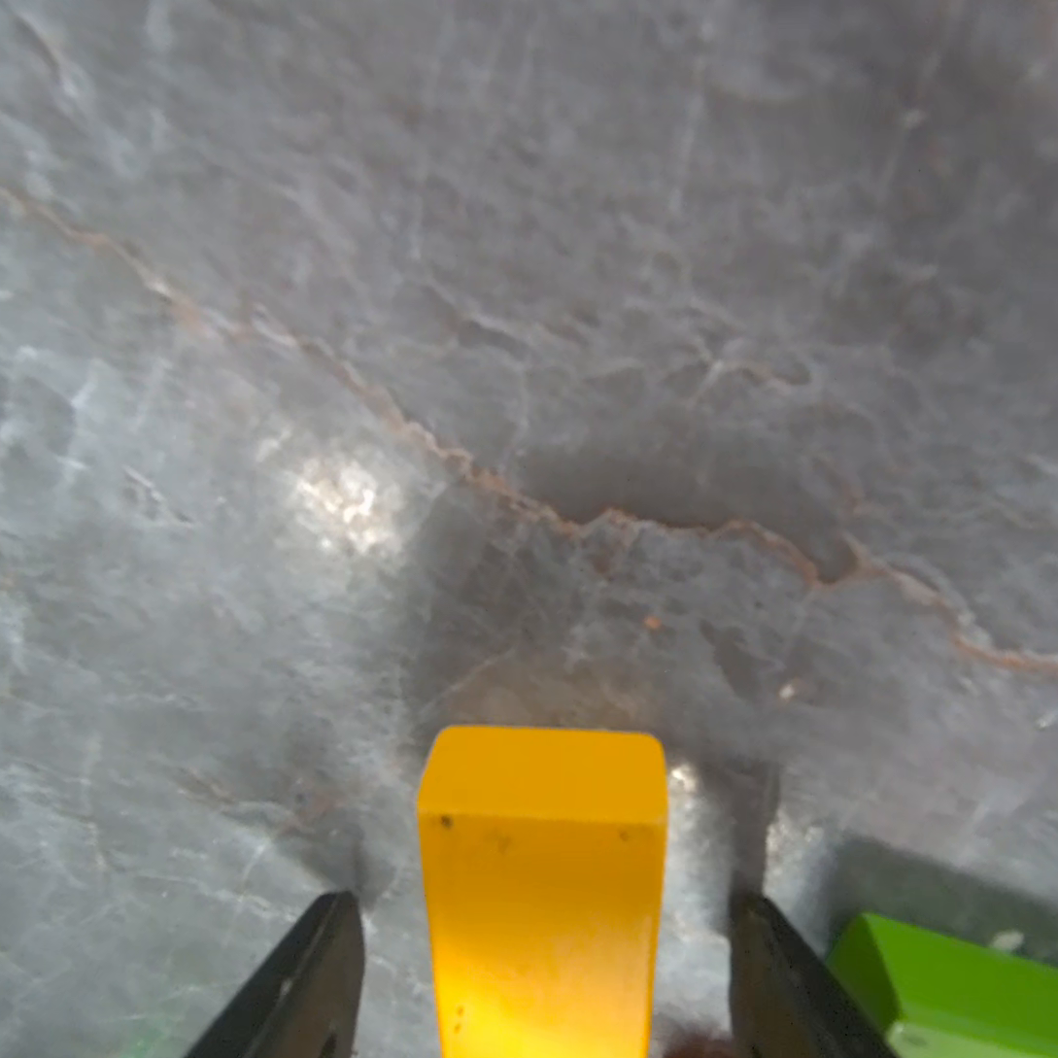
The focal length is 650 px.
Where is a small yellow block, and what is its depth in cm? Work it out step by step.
Position in the image: (541, 1008)
Edges: (429, 932), (656, 946)
Apparent size = √((656 − 429)² + (946 − 932)²) = 227 px
Physical size ≈ 2.8 cm
Distance = focal length × physical size / apparent size = 650 × 2.8 / 227 = 8.0 cm
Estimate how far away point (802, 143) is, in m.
0.060
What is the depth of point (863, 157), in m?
0.060
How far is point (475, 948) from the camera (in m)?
0.081
